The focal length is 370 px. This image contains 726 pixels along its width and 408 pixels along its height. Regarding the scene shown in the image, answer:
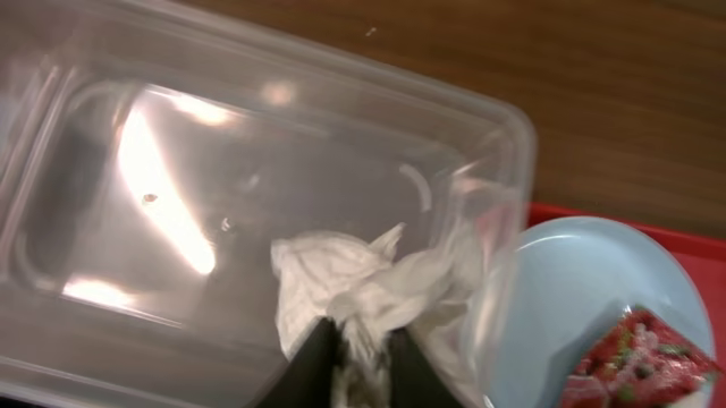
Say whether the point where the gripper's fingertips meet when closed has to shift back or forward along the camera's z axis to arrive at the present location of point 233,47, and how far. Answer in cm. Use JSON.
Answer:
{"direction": "forward", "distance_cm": 9.9}

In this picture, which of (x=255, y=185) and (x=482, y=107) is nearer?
(x=482, y=107)

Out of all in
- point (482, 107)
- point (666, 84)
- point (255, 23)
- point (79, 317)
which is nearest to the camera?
point (482, 107)

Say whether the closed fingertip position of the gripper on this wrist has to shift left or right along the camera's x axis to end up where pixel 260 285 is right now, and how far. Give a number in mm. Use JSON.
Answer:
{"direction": "left", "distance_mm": 73}

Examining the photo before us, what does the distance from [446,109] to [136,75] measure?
0.23 meters

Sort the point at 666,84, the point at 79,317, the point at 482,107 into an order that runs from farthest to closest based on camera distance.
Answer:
the point at 666,84
the point at 79,317
the point at 482,107

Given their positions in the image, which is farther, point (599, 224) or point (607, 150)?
point (607, 150)

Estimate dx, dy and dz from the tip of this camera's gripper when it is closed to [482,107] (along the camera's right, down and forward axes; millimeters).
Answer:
(62, -84, 92)

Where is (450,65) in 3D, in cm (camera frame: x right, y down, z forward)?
(7.1, -11.4, 29.8)

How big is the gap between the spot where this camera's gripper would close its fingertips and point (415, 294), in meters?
0.02

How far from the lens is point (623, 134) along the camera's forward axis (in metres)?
0.30

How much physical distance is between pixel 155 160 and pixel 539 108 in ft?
0.99

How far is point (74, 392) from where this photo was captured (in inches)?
9.77

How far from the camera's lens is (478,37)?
11.92 inches

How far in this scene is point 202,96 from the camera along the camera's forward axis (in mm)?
276

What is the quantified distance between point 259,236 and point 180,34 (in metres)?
0.14

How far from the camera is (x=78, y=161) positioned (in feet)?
0.87

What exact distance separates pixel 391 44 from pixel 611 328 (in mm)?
279

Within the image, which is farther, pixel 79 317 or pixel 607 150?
pixel 607 150

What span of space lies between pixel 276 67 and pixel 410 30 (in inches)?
5.58

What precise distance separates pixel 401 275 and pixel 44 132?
0.967 feet

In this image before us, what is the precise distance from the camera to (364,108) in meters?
0.28

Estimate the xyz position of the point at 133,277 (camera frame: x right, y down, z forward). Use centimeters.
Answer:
(-16.4, 5.1, 26.0)

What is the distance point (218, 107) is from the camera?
27.8cm

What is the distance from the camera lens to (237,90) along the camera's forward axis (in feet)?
0.89

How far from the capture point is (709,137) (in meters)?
0.31

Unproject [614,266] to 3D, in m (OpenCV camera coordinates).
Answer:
(0.194, 0.048, 0.283)
